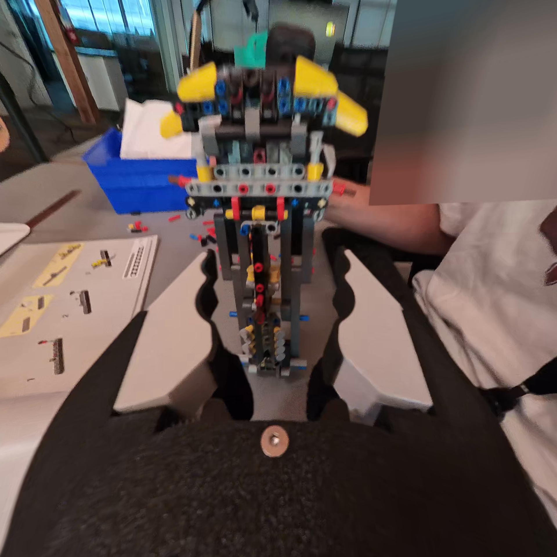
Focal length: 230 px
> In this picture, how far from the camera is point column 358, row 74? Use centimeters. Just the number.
107.2
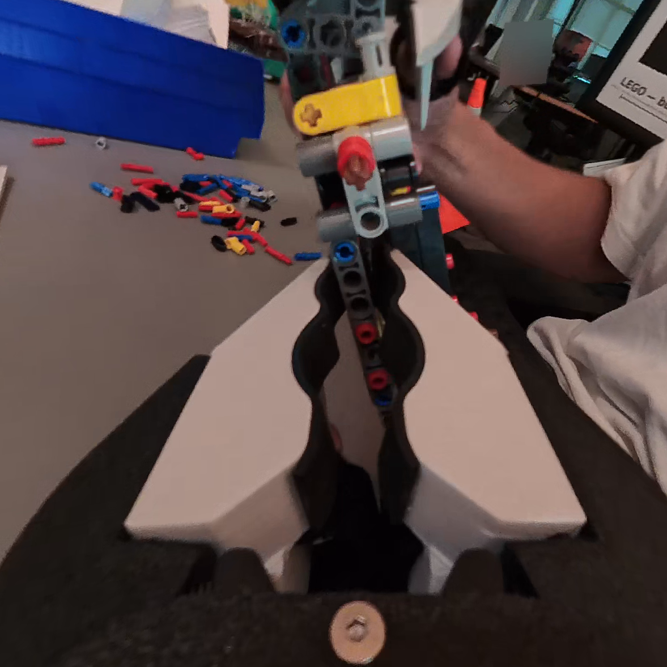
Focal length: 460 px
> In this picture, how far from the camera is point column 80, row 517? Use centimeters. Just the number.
6.9
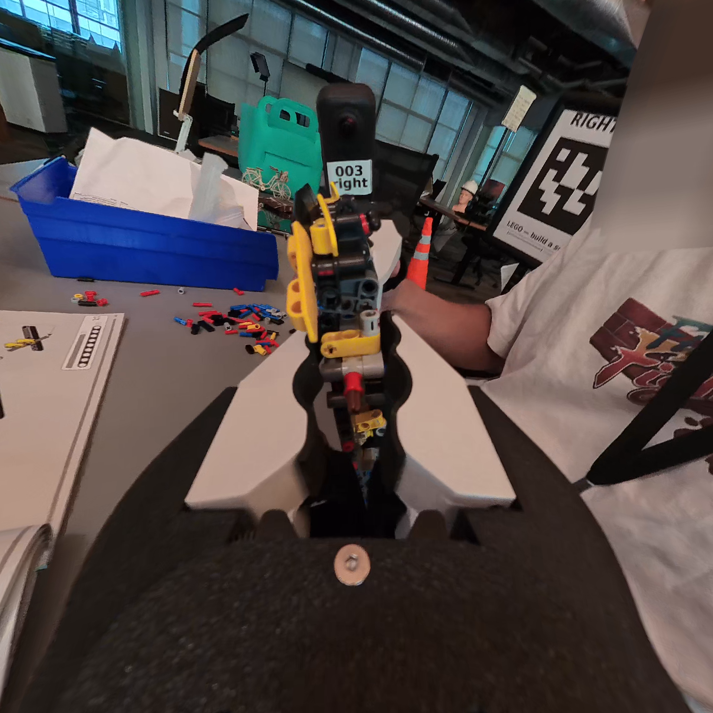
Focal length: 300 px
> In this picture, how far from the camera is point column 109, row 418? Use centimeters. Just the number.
25.2
